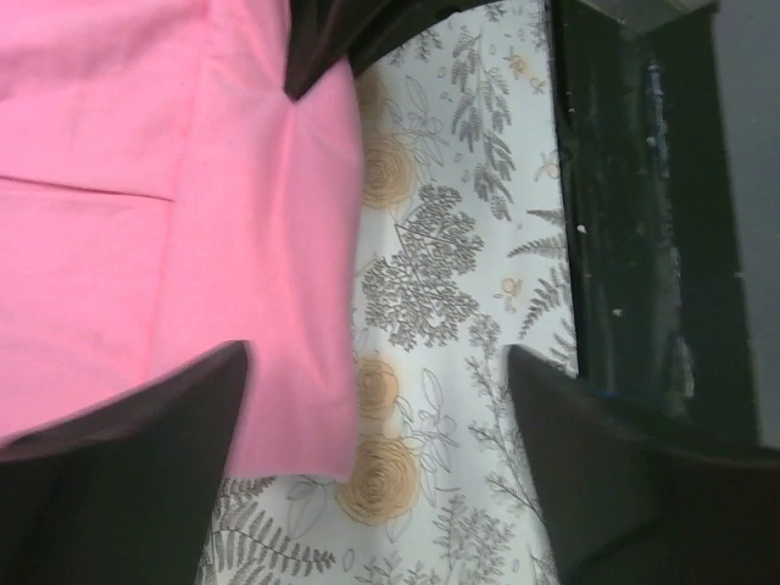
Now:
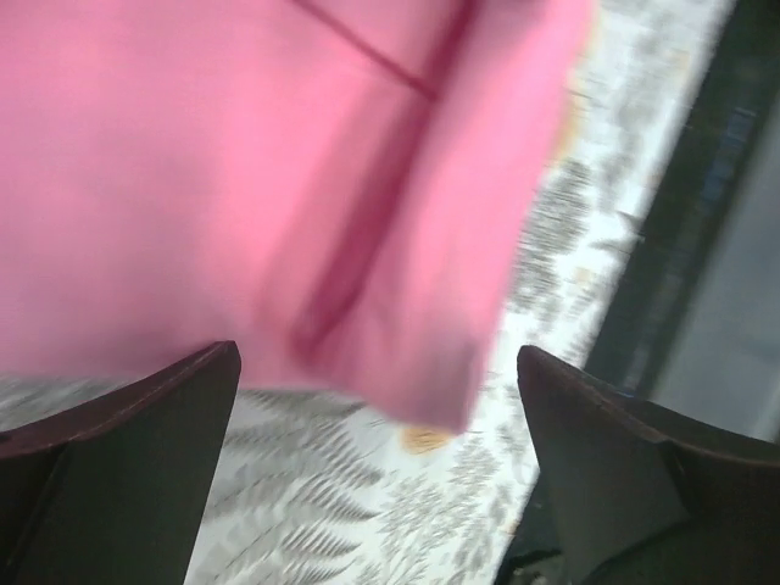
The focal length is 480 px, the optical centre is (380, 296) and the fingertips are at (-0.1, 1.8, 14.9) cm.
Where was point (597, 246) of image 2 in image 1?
[516, 252]
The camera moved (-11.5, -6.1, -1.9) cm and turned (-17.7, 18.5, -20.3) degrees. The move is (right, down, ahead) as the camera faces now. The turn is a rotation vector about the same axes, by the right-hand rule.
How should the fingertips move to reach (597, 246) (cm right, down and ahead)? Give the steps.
Same point in image 1: (516, 252)
Lens distortion: small
Without the rotation = (516, 252) rotated by (17.7, -18.5, 20.3) degrees = (397, 126)
Disparity in x = 397 - 597 = -200 px
Pixels from centre = 397 - 380 = 17 px
Depth = (focal length * move right - pixels from centre * move ahead) / disparity = (480 * (-11.5) - 17 * (-1.9)) / (-200) = (-5520 - (-32.3)) / (-200) = -5487.7 / (-200) = 27.4 cm
Right of the camera = (x - centre x) * depth / focal length = (597 - 380) * 27.4 / 480 = 12.4 cm
Down from the camera = (y - centre y) * depth / focal length = (246 - 296) * 27.4 / 480 = -2.9 cm
From the fingertips = (right, down, depth) - fingertips = (12.4, -2.9, 27.4) - (-0.1, 1.8, 14.9) = (12.5, -4.7, 12.5) cm
Between the fingers? no
